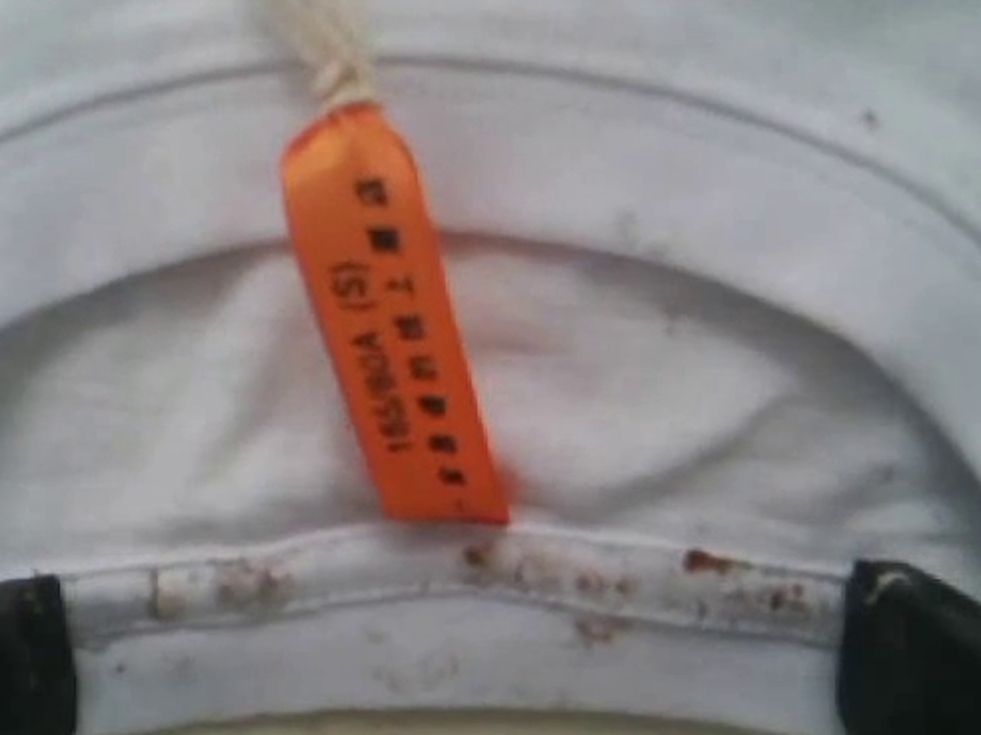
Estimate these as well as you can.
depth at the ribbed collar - 121 mm
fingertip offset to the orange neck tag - left 6 mm, up 45 mm and back 11 mm
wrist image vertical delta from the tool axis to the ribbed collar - up 1 mm
